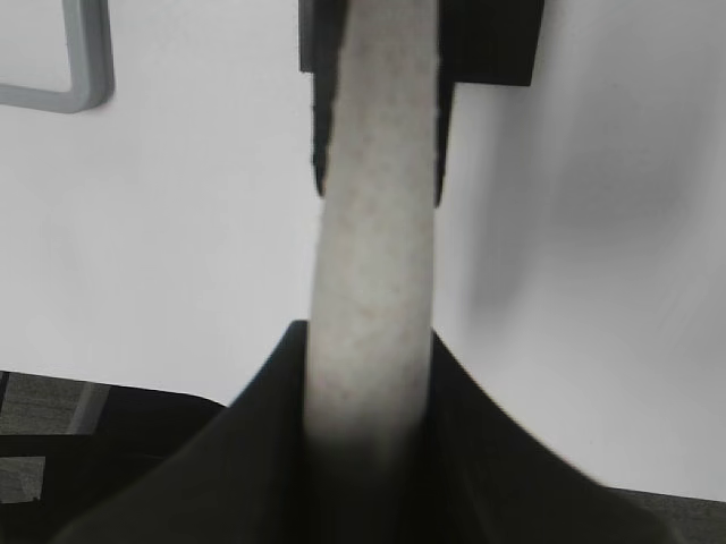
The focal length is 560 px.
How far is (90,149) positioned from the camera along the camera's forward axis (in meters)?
0.22

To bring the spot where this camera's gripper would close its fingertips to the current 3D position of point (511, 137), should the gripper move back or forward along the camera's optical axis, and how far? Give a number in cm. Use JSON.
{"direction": "forward", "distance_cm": 7.9}

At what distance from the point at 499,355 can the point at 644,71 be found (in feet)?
0.41

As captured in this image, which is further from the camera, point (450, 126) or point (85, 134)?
point (85, 134)

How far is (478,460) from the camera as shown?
0.07 m

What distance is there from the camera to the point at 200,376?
0.28 meters

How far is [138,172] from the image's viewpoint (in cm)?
22.7

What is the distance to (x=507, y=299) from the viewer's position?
0.763 ft

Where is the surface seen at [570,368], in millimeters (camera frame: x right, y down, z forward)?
(90, 52, 245)

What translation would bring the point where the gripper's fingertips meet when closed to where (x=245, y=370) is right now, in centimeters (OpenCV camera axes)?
(-5.7, 3.2, 14.9)

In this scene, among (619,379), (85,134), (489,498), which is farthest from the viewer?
(619,379)

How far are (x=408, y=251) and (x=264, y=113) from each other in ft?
0.52

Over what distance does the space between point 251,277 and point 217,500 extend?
187 mm

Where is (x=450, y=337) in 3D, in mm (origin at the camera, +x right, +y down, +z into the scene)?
(38, 38, 245)

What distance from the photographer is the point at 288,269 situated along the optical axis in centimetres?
23.9

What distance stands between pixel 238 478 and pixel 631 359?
21.6 cm

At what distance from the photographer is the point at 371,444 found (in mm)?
73

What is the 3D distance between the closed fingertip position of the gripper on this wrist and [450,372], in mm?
31

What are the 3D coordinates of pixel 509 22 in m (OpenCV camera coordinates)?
(0.046, -0.073, 0.179)

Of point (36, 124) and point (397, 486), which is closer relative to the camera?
point (397, 486)

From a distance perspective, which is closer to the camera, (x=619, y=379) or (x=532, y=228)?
(x=532, y=228)

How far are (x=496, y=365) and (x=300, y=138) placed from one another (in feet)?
0.43

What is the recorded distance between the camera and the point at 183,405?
368 millimetres

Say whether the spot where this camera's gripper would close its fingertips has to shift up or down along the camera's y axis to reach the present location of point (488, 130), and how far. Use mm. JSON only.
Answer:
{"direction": "up", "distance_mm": 69}

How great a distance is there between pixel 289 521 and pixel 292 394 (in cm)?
1.8

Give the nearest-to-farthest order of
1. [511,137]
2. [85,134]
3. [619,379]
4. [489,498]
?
[489,498] → [511,137] → [85,134] → [619,379]

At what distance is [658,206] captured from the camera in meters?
0.20
